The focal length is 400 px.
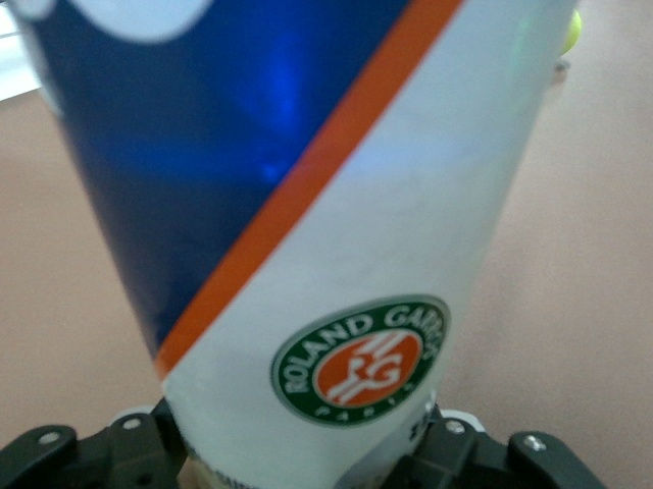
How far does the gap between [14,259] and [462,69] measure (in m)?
0.278

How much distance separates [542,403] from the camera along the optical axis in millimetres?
181

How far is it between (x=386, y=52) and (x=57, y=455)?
0.118 meters

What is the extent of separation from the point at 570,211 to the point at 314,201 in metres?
0.288

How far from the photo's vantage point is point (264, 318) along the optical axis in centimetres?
7.0

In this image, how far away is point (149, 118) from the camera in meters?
0.059

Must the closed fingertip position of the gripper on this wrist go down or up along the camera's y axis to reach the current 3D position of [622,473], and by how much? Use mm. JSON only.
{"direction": "down", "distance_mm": 30}

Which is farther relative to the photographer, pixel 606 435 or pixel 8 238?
pixel 8 238

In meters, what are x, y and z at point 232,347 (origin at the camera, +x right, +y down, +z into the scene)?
(-0.018, 0.019, 0.074)

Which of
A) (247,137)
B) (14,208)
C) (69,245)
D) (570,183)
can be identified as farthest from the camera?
(570,183)

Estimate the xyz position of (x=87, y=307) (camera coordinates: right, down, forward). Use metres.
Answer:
(-0.132, 0.032, 0.214)

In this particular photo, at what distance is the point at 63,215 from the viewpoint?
26.8 cm

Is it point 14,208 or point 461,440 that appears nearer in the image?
point 461,440

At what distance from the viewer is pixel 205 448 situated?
9.8 cm

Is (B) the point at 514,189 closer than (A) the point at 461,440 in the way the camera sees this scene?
No

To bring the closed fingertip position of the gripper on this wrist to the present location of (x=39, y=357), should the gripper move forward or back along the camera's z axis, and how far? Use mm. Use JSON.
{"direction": "forward", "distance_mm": 27}

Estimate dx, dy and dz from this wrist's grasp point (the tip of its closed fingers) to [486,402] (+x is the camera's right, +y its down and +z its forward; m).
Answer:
(0.082, 0.009, 0.017)

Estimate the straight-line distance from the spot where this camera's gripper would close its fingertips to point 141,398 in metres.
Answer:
0.077

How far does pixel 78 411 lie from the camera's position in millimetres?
173

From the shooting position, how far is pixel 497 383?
0.188m

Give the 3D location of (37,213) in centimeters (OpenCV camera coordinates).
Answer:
(-20.1, -2.4, 26.9)

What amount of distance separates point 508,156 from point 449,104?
164 mm

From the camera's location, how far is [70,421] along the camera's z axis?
17.0cm

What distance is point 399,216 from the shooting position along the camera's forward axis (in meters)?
0.066

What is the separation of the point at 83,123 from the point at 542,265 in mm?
253

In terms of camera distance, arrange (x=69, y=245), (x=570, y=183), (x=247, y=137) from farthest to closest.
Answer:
(x=570, y=183) → (x=69, y=245) → (x=247, y=137)
